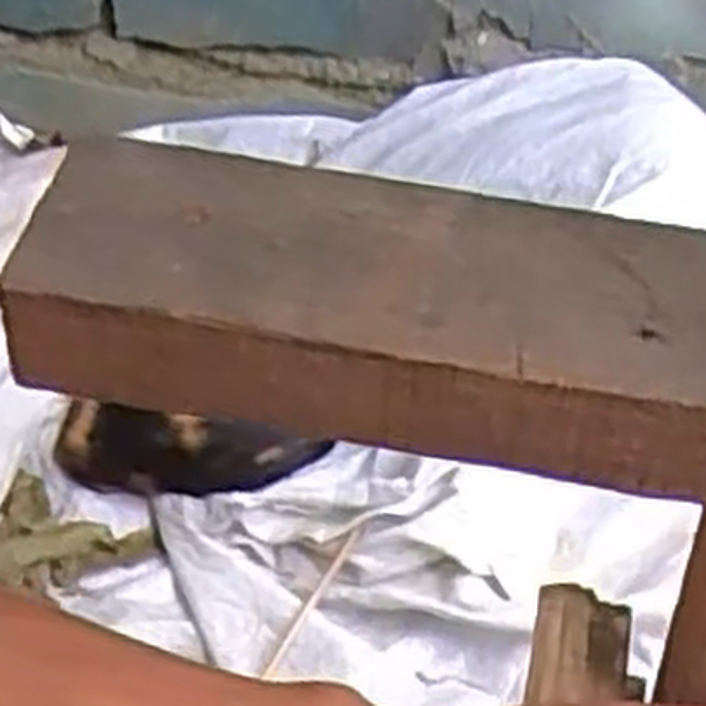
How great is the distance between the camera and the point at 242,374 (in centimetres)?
29.5

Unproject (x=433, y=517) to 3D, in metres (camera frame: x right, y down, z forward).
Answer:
(0.054, 0.108, 0.881)

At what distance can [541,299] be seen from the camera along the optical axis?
293mm

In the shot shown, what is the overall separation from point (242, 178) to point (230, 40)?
2.942 feet

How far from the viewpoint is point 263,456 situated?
37.63 inches

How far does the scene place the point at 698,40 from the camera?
1095 millimetres

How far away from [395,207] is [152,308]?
0.063m

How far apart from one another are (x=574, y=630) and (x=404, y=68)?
80.8 centimetres

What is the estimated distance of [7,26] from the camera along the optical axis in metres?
1.197

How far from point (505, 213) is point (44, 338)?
11.0 centimetres

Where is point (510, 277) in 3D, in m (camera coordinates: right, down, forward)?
(0.036, -0.017, 0.296)

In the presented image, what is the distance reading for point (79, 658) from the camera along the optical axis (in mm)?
380

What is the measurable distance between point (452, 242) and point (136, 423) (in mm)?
680

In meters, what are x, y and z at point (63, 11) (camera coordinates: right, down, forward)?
(-0.258, -0.306, 1.169)

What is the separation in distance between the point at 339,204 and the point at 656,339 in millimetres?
79

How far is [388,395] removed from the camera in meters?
0.291

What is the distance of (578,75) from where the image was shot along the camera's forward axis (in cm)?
105.5

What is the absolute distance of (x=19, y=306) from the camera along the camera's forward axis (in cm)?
29.3
